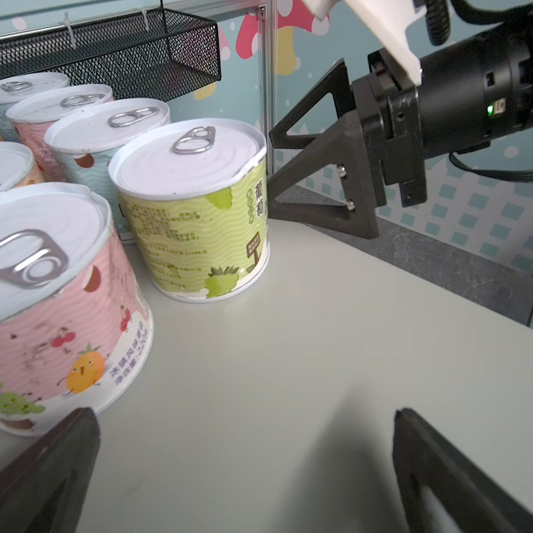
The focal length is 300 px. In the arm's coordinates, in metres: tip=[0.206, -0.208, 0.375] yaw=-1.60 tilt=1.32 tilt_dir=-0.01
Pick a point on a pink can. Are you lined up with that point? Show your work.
Pink can: pixel (3, 295)
Where the gripper would land, going straight down: (244, 452)
Gap right in the image ≈ -0.065 m
Gap up in the image ≈ 0.022 m
Image right, in the arm's axes = (cos(yaw), sin(yaw)) = (cos(-1.60), sin(-1.60)) = (-0.029, -1.000)
Image up, in the arm's axes = (-sin(yaw), cos(yaw)) = (1.000, -0.029)
Move = gap right × image right + gap up × image up = -0.065 × (-0.029, -1.000) + 0.022 × (1.000, -0.029) = (0.024, 0.064) m
Target = tip + move = (0.206, -0.208) + (0.024, 0.064) = (0.230, -0.144) m
Distance to move = √(0.024² + 0.064²) = 0.068 m
Lined up (within 0.02 m)? 0.068 ≥ 0.02, so no
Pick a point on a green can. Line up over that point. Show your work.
Green can: pixel (187, 174)
Where the gripper would land, going straight down: (244, 452)
Gap right in the image ≈ -0.019 m
Gap up in the image ≈ 0.085 m
Image right, in the arm's axes = (cos(yaw), sin(yaw)) = (cos(-1.60), sin(-1.60)) = (-0.029, -1.000)
Image up, in the arm's axes = (-sin(yaw), cos(yaw)) = (1.000, -0.029)
Move = gap right × image right + gap up × image up = -0.019 × (-0.029, -1.000) + 0.085 × (1.000, -0.029) = (0.086, 0.017) m
Target = tip + move = (0.206, -0.208) + (0.086, 0.017) = (0.292, -0.191) m
Distance to move = √(0.086² + 0.017²) = 0.088 m
Lined up to begin with (within 0.02 m)? 0.088 ≥ 0.02, so no
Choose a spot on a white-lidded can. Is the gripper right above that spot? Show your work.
White-lidded can: pixel (12, 89)
Where the gripper would land, going straight down: (244, 452)
Gap right in the image ≈ -0.194 m
Gap up in the image ≈ 0.253 m
Image right, in the arm's axes = (cos(yaw), sin(yaw)) = (cos(-1.60), sin(-1.60)) = (-0.029, -1.000)
Image up, in the arm's axes = (-sin(yaw), cos(yaw)) = (1.000, -0.029)
Move = gap right × image right + gap up × image up = -0.194 × (-0.029, -1.000) + 0.253 × (1.000, -0.029) = (0.259, 0.187) m
Target = tip + move = (0.206, -0.208) + (0.259, 0.187) = (0.465, -0.021) m
Distance to move = √(0.259² + 0.187²) = 0.319 m
Lined up (within 0.02 m)? 0.319 ≥ 0.02, so no
